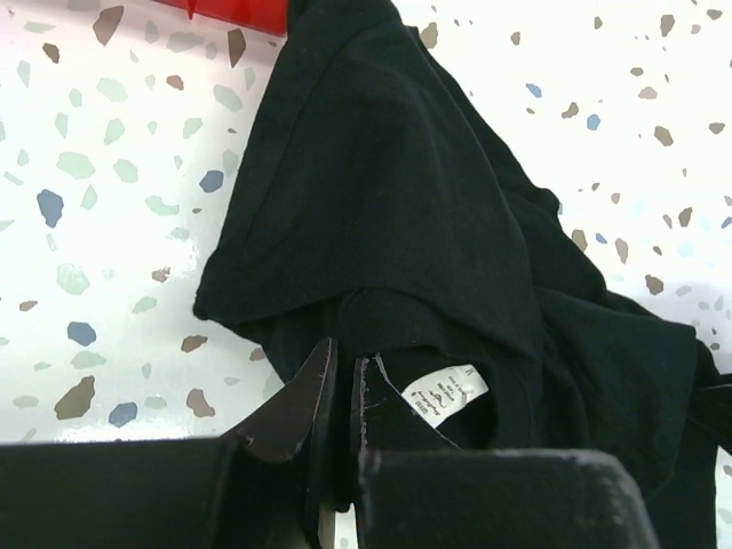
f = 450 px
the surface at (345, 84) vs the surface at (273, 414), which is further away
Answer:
the surface at (345, 84)
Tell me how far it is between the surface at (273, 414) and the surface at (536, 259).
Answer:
26.6 cm
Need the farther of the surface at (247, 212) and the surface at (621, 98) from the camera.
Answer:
the surface at (621, 98)
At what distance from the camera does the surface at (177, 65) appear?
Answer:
27.4 cm
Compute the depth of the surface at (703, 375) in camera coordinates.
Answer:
33.9 cm
